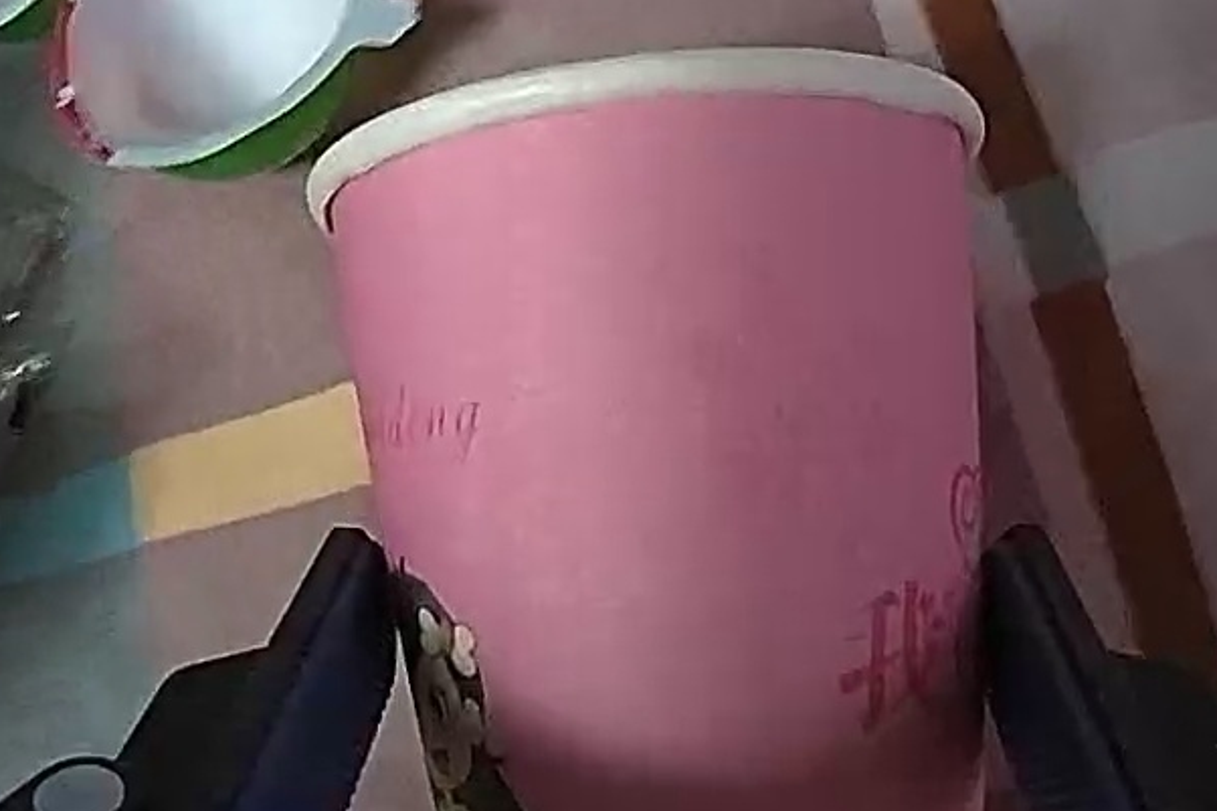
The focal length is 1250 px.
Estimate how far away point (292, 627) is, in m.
0.097
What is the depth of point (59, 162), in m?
0.204
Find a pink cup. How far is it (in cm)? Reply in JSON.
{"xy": [684, 480], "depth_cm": 9.4}
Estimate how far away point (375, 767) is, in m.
0.157
